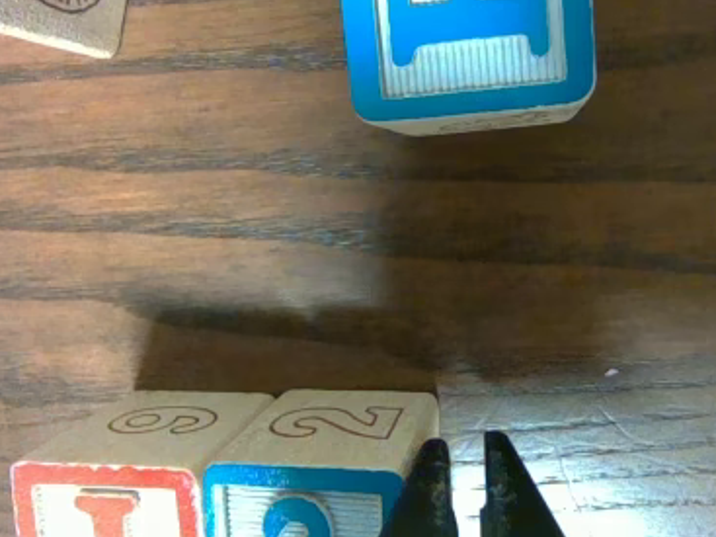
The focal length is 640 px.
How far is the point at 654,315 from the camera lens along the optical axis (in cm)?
10.1

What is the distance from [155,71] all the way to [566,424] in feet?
0.314

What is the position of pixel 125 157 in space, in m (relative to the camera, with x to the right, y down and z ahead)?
(-0.041, -0.020, 0.122)

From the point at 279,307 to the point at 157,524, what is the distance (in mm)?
40

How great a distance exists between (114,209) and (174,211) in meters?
0.012

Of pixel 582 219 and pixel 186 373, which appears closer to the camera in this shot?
pixel 582 219

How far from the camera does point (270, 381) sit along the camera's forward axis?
121mm

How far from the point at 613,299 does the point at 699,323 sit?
1.5 centimetres

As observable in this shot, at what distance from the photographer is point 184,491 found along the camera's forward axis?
0.305ft

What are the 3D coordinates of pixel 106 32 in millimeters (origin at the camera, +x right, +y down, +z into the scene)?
(-42, -40, 114)

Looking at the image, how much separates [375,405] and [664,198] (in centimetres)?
6.0

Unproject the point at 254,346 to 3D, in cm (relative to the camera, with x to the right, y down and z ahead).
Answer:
(-1.8, 1.4, 12.1)

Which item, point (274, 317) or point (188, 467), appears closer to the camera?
point (188, 467)

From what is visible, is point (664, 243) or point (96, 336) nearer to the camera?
point (664, 243)

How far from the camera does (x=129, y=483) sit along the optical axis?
0.095m

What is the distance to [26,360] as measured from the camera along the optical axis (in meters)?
0.133

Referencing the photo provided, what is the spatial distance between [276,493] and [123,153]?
0.223 ft

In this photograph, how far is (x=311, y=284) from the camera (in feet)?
0.381

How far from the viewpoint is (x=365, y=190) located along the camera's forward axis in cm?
11.1

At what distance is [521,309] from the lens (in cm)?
10.7

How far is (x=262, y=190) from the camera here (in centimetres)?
11.6
